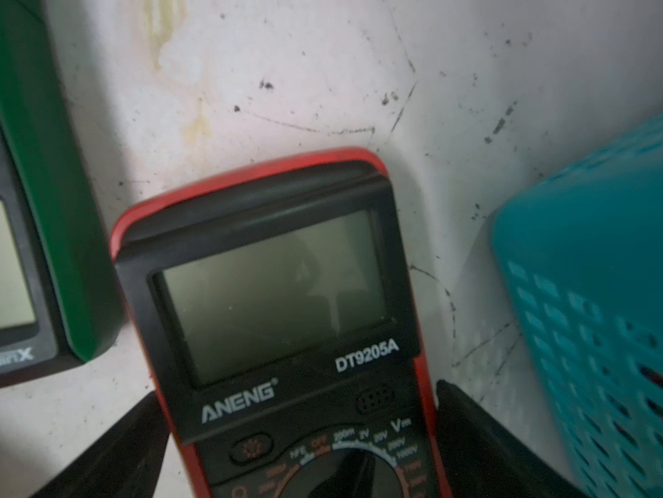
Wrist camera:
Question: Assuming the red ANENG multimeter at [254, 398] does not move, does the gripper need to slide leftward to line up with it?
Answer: yes

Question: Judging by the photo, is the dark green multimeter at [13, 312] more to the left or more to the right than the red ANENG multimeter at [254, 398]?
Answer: left

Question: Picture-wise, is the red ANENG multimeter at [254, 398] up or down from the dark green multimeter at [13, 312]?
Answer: down

